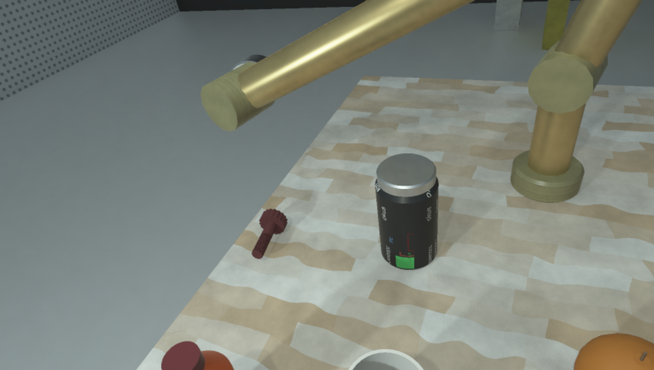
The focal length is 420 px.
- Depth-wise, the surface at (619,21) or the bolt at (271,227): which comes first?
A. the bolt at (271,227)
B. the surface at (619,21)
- B. the surface at (619,21)
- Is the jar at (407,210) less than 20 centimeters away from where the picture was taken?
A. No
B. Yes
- A. No
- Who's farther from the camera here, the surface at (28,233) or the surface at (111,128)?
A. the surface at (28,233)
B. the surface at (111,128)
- B. the surface at (111,128)
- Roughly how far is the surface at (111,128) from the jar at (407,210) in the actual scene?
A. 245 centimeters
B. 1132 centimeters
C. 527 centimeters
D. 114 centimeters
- A. 245 centimeters
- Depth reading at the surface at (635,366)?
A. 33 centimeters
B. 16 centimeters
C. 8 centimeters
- A. 33 centimeters
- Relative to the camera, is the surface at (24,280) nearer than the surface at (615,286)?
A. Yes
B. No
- B. No
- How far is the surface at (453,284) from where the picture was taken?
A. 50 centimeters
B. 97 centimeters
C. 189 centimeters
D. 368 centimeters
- A. 50 centimeters
